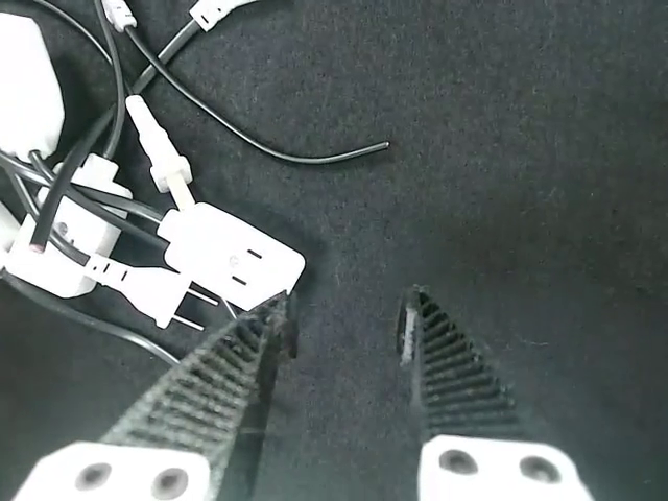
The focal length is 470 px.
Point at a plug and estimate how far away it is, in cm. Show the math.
Pixel: (157, 291)
Edges: (136, 308), (164, 269)
Apparent span = √((164 − 136)² + (308 − 269)²) = 48 px
Physical span ≈ 1.9 cm
Distance = focal length × physical span / apparent span = 470 × 1.9 / 48 = 18.6 cm
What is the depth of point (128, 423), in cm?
8.6
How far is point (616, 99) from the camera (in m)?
0.203
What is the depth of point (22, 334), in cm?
20.3
